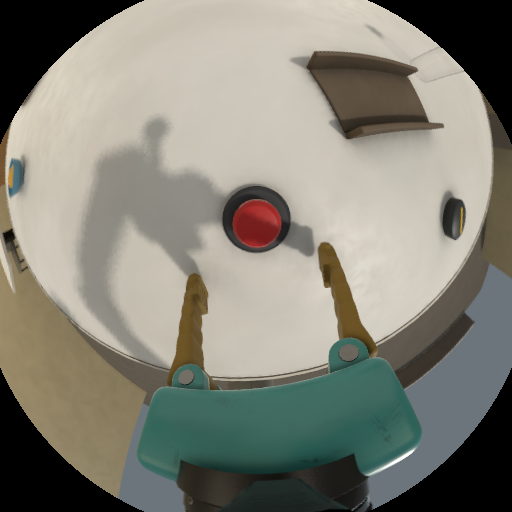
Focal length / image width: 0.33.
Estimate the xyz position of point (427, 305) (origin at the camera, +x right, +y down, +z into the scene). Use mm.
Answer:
(424, 122, 247)

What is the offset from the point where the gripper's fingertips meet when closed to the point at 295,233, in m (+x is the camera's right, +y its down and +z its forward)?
(0.039, -0.041, 0.003)

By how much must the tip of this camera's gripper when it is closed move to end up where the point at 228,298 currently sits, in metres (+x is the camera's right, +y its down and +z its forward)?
(-0.040, 0.039, 0.036)

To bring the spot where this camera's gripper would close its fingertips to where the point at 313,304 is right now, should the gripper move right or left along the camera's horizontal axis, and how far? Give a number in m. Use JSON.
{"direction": "right", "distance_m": 0.076}

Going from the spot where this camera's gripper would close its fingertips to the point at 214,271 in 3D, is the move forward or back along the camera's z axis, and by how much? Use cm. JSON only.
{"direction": "forward", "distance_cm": 2.0}

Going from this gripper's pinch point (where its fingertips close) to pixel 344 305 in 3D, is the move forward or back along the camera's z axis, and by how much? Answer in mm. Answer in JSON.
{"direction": "back", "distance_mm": 90}

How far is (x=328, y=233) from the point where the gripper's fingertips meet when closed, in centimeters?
8.9

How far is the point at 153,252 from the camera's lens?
7.28 inches

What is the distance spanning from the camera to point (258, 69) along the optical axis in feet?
0.33

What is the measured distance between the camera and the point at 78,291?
0.22 metres

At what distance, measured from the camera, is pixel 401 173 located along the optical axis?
0.475ft

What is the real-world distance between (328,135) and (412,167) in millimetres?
143

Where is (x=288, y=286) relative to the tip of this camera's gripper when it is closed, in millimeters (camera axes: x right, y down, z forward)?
(36, 22, 30)

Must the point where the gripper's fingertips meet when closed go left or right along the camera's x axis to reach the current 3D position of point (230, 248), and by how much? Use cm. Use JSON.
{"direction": "left", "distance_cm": 3.3}

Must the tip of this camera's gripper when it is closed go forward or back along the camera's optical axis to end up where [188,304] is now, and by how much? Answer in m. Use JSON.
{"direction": "back", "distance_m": 0.047}

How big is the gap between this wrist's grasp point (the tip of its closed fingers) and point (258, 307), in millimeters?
68

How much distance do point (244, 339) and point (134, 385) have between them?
3.98m

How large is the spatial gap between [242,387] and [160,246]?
19.69 inches

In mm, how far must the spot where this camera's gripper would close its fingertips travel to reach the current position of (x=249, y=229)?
51

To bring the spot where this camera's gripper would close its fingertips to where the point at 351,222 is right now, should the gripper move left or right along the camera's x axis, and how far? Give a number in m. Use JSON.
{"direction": "right", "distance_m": 0.108}
